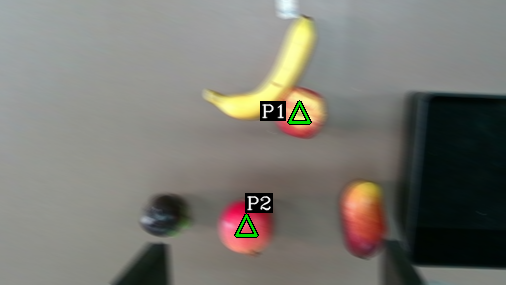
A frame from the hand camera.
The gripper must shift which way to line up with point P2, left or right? left
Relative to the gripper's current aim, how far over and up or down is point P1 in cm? right 0.9, up 3.4
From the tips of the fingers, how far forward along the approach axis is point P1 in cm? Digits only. 33.8
